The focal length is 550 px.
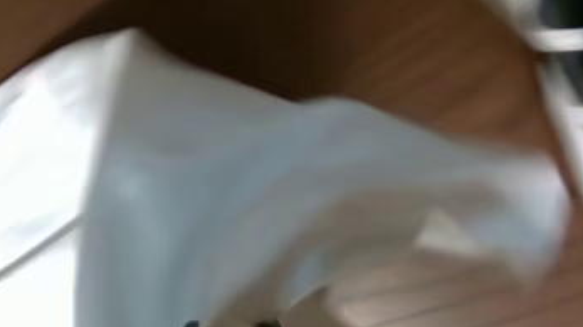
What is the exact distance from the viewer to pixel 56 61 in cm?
21.4

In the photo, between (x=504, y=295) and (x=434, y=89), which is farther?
(x=504, y=295)

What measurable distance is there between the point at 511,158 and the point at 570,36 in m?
0.06

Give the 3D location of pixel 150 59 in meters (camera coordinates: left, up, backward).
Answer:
(0.058, 0.042, -0.217)

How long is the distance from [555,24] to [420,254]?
108 millimetres

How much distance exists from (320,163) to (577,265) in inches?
5.82

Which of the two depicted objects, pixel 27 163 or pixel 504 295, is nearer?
pixel 27 163

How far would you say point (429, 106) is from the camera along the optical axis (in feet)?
0.77

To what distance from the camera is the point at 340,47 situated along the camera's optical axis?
0.23 meters

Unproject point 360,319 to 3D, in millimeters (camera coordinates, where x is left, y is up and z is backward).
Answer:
(-31, -73, -258)

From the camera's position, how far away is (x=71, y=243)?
22.2 cm

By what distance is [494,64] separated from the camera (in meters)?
0.23

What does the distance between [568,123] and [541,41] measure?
40 millimetres

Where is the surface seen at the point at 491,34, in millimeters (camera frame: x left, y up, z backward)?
(-80, 52, -229)

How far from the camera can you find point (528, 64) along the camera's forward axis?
233mm

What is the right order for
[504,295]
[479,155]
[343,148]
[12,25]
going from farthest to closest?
1. [504,295]
2. [479,155]
3. [12,25]
4. [343,148]

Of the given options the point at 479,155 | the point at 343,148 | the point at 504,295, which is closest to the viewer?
the point at 343,148

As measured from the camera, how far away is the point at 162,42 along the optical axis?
21.8 cm

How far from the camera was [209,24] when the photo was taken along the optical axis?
0.22m

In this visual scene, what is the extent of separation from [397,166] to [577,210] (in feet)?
0.37

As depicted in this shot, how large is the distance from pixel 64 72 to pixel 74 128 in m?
0.02

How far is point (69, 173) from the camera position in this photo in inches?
8.62

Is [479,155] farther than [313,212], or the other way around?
[479,155]
